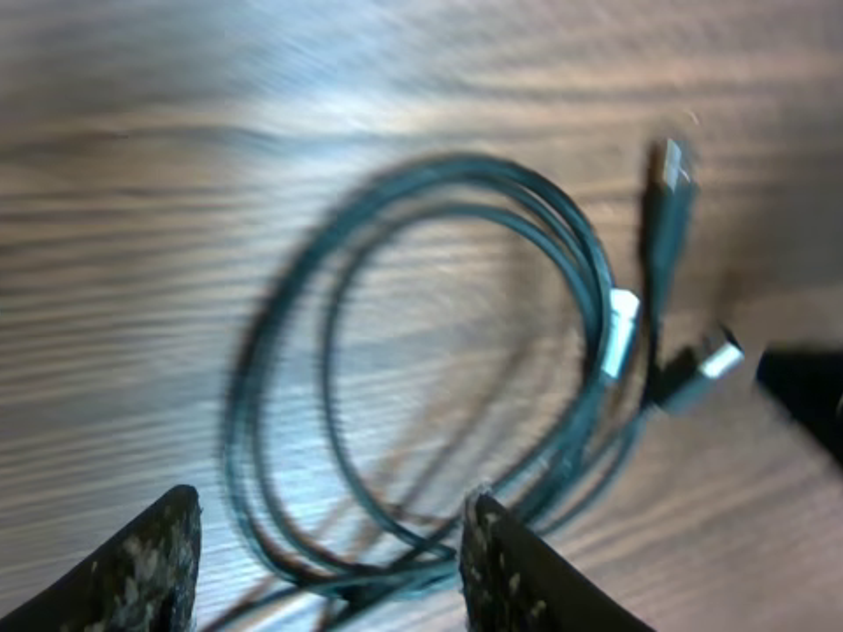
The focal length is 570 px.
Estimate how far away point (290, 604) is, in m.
0.200
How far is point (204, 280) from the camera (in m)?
0.157
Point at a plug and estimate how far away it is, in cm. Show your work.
Pixel: (701, 362)
Opposite edges: (656, 404), (732, 337)
Apparent size = √((732 - 656)² + (404 - 337)²) = 101 px
True size ≈ 3.6 cm
Distance = focal length × true size / apparent size = 570 × 3.6 / 101 = 20.3 cm
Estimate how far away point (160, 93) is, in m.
0.139
